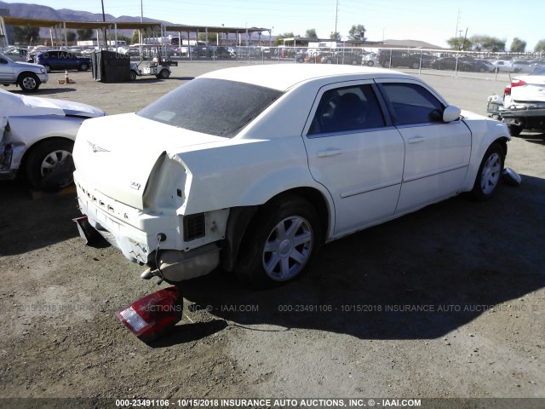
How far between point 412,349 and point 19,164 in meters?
5.03

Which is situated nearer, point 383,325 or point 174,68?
point 383,325

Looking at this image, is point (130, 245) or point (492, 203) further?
point (492, 203)

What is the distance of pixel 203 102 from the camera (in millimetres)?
3971

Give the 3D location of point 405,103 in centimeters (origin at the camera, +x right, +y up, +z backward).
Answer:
(132, 100, -462)

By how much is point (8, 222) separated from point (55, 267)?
1.44m

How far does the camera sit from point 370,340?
3.24m

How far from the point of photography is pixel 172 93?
14.6 ft

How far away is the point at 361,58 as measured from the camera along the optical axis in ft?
118

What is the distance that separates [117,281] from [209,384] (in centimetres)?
153

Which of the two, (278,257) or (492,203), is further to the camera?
(492,203)

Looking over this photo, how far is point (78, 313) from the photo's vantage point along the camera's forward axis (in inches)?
137

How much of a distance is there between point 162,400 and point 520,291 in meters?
2.99

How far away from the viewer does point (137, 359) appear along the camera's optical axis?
300 cm

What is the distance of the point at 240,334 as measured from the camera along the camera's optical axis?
3264 millimetres

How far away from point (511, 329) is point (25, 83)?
20.5 metres

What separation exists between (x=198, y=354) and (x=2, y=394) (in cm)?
114

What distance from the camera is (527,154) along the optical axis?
8.72m

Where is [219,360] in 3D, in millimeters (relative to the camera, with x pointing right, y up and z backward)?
(-341, -1002, -2990)

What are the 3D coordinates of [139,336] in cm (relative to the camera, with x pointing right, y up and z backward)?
(-89, -89, -313)

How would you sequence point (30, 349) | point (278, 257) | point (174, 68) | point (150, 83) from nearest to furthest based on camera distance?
point (30, 349) → point (278, 257) → point (150, 83) → point (174, 68)

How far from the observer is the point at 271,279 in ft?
12.2

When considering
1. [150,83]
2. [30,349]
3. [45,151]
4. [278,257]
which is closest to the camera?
[30,349]
